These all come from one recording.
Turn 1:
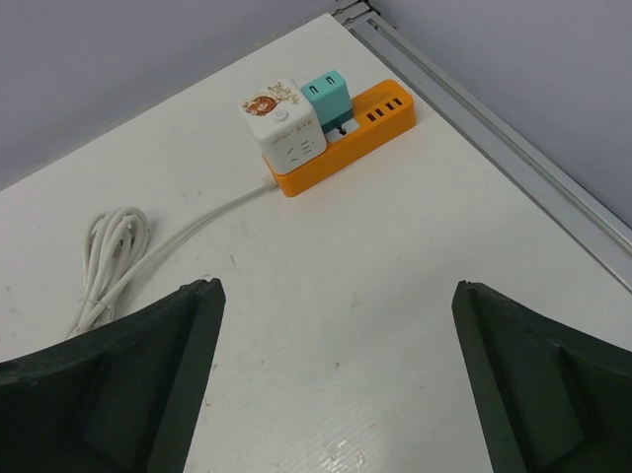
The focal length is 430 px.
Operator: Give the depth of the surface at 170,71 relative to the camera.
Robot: In this image, the depth of the surface at 170,71 is roughly 58.7cm.
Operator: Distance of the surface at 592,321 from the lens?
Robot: The estimated depth of the surface at 592,321 from the camera is 30.8cm.
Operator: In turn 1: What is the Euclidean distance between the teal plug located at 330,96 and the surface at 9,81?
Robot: The distance from the teal plug located at 330,96 to the surface at 9,81 is 38.8cm.
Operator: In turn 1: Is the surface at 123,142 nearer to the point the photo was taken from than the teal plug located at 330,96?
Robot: No
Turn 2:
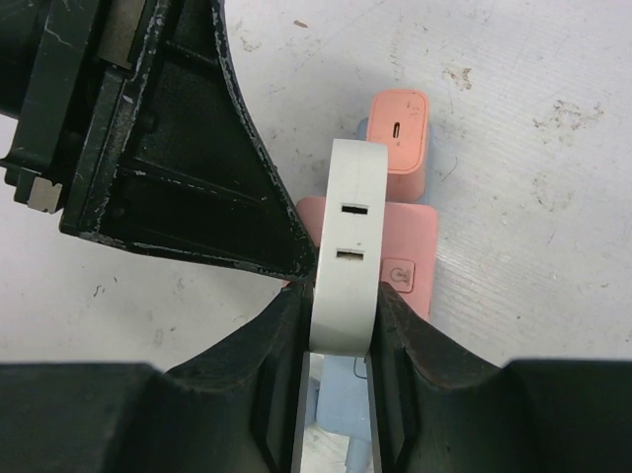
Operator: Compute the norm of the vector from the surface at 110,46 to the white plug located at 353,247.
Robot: The 3D distance between the surface at 110,46 and the white plug located at 353,247 comes to 8.6cm.
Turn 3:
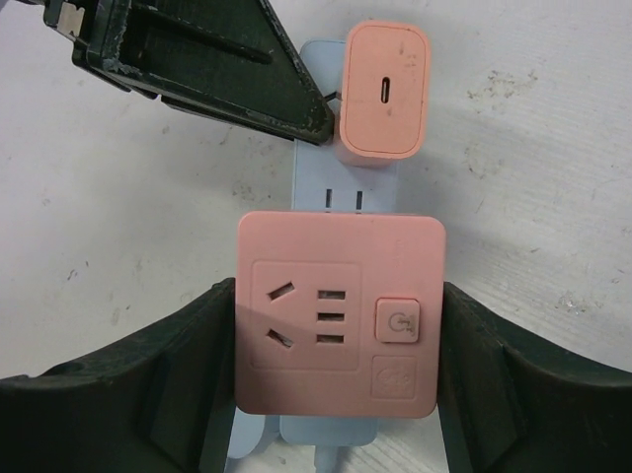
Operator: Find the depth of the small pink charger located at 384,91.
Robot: From where the picture was taken, the small pink charger located at 384,91 is about 14.0cm away.
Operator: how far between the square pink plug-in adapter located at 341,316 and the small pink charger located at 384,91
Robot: The small pink charger located at 384,91 lies at a distance from the square pink plug-in adapter located at 341,316 of about 7.5cm.
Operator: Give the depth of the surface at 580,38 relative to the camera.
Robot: The depth at the surface at 580,38 is 22.7cm.
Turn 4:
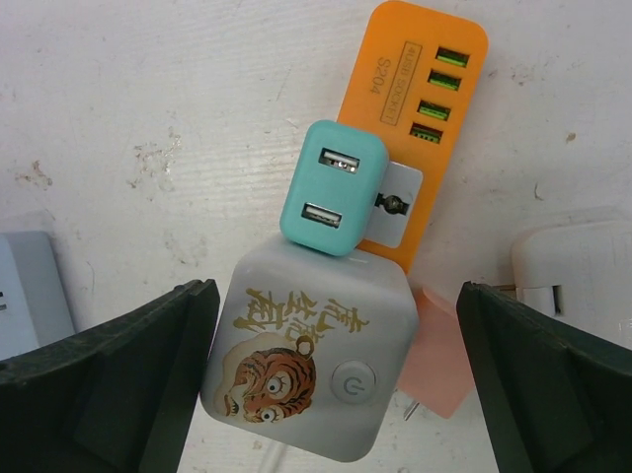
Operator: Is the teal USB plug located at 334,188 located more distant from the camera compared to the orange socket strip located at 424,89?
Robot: No
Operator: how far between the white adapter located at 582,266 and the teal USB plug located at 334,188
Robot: The estimated distance from the teal USB plug located at 334,188 to the white adapter located at 582,266 is 12.3cm.
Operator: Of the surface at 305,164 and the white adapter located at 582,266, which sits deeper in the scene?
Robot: Measured from the camera, the farther of the surface at 305,164 and the white adapter located at 582,266 is the white adapter located at 582,266.
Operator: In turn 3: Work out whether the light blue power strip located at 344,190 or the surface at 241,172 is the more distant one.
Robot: Comparing the light blue power strip located at 344,190 with the surface at 241,172, the object at greater depth is the surface at 241,172.
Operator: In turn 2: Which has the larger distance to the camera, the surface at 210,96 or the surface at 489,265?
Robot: Of the pair the surface at 210,96 and the surface at 489,265, the one farther out is the surface at 489,265.
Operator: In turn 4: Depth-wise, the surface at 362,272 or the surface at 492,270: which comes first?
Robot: Weighing the surface at 362,272 against the surface at 492,270 for camera distance, the nearer is the surface at 362,272.
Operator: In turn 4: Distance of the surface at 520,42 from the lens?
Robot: The camera is separated from the surface at 520,42 by 18.8cm.
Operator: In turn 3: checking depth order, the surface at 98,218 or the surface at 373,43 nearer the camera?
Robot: Between the surface at 98,218 and the surface at 373,43, the lens is nearest to the surface at 373,43.
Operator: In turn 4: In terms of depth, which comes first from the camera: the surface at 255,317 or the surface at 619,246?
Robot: Comparing how far the surface at 255,317 and the surface at 619,246 are from the camera, the nearer is the surface at 255,317.
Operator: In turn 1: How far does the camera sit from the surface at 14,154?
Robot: Measured from the camera, the surface at 14,154 is 57.9cm away.
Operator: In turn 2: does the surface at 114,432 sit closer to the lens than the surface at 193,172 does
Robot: Yes
